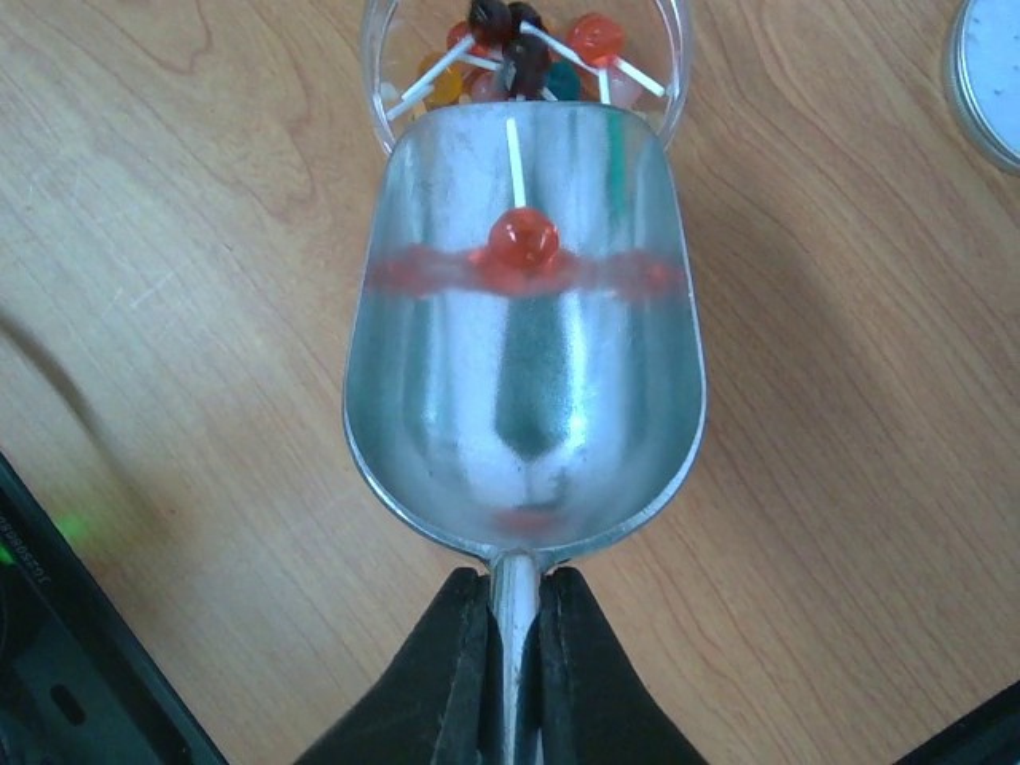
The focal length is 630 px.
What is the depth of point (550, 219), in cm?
12.7
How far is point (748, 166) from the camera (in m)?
0.213
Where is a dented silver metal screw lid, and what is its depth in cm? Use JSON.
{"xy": [982, 54], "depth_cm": 20.8}
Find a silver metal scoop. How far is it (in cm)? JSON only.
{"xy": [526, 429], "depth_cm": 11.1}
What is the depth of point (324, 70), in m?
0.213
